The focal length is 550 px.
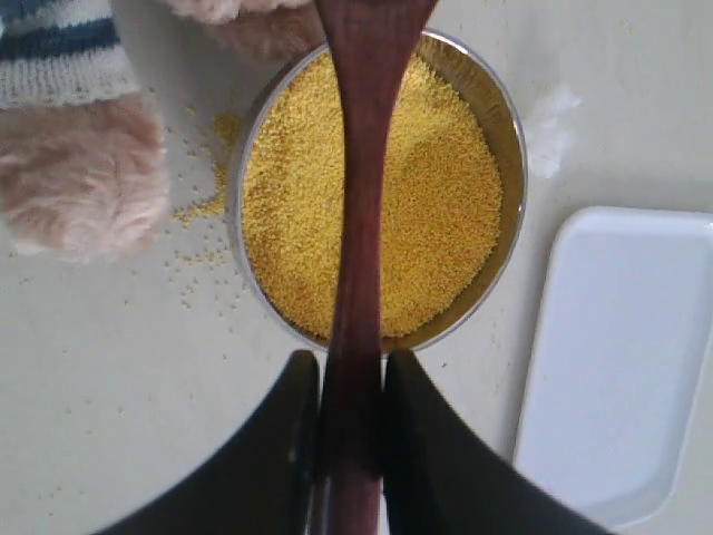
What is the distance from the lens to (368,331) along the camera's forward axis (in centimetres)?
10.2

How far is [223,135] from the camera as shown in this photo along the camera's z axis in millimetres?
255

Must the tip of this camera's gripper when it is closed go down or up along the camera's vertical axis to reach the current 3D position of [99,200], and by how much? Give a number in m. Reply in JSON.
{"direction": "up", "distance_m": 0.044}

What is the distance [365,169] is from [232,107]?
0.550 ft

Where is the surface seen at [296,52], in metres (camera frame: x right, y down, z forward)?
(-0.022, -0.074, 0.214)

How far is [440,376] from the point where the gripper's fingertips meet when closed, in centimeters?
24.1

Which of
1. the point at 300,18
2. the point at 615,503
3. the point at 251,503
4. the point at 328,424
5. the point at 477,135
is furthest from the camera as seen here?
the point at 615,503

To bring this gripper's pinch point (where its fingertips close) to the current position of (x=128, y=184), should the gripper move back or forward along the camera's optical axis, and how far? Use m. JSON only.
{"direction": "forward", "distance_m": 0.033}

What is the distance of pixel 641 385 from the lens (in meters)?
0.443

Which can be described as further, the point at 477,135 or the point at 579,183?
the point at 579,183

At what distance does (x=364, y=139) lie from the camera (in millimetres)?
105

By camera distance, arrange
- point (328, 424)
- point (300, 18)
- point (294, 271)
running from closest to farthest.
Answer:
point (328, 424)
point (300, 18)
point (294, 271)

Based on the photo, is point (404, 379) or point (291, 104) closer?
point (404, 379)

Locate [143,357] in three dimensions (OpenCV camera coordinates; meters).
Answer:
(-0.100, 0.054, 0.262)

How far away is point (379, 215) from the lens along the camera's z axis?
10.6cm

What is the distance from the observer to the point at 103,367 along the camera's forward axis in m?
0.255

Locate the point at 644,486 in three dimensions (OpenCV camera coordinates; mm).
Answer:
(250, 209, 476)

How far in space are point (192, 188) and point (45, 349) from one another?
0.309 ft

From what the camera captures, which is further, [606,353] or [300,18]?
[606,353]

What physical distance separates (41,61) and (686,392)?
51.5cm

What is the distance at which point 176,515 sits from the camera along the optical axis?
6.2 centimetres

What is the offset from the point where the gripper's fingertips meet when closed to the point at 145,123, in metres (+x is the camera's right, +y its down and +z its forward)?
(-0.062, -0.068, 0.047)

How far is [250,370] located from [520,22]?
246 millimetres

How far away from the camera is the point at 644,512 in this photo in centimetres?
47.0

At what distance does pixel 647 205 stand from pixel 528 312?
0.125 meters

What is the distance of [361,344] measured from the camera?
0.101 m
